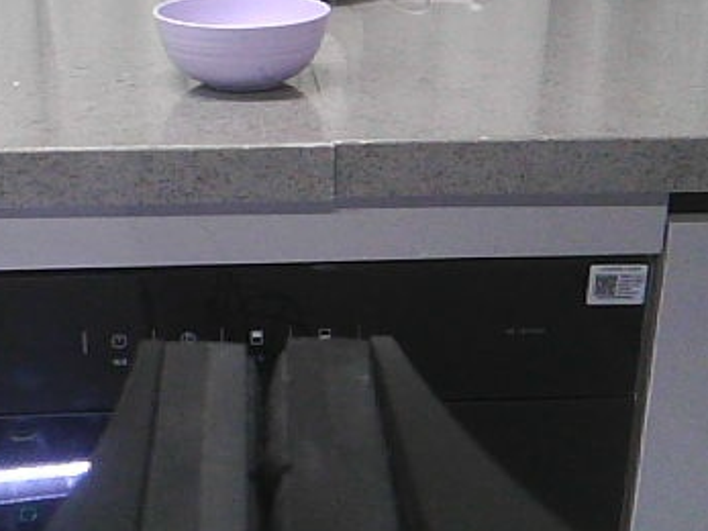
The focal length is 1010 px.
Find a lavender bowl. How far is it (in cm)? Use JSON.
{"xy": [239, 43], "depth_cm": 71.2}
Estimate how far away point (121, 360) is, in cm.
70.4
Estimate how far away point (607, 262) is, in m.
0.701
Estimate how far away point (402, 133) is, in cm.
66.4
